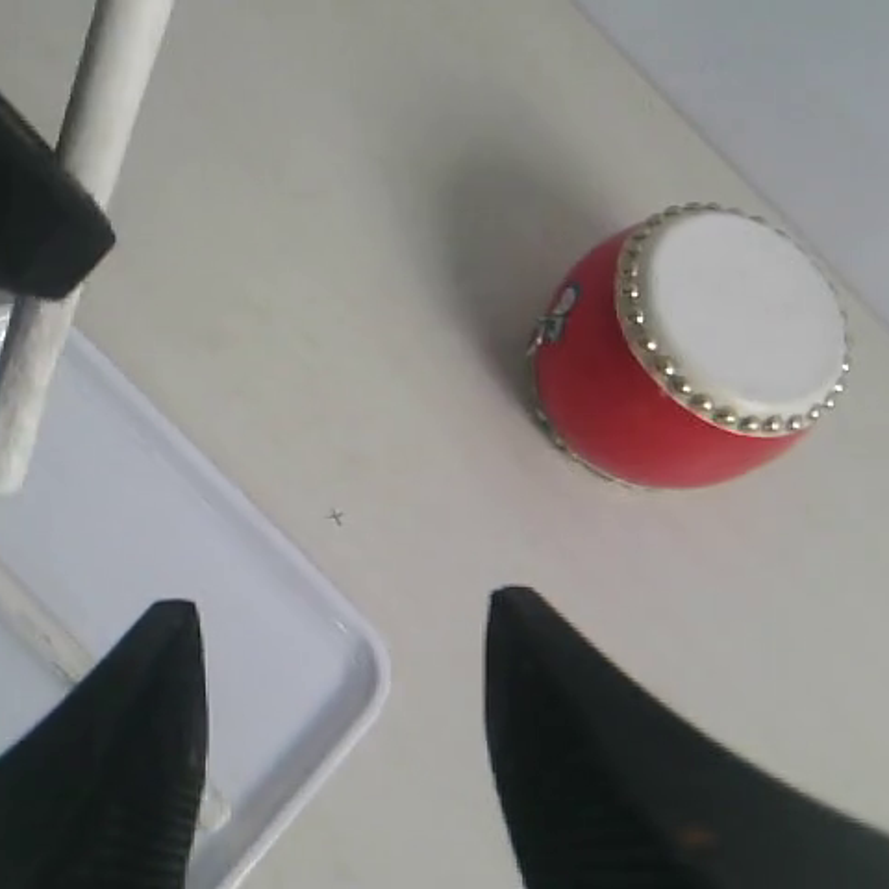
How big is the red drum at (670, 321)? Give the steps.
Actual size: about 12.9 cm
Opposite edges: (626, 229), (743, 471)
Size in pixels = sqrt((743 - 626)^2 + (471 - 229)^2) = 269 px
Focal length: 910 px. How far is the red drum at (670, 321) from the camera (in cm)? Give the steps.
Distance from the camera = focal length * actual size / size in pixels = 910 * 12.9 / 269 = 43.6 cm
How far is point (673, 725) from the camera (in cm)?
8.3
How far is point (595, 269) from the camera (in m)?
0.449
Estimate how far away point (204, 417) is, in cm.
45.0
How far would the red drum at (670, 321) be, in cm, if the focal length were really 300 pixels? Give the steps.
Distance from the camera = focal length * actual size / size in pixels = 300 * 12.9 / 269 = 14.4 cm
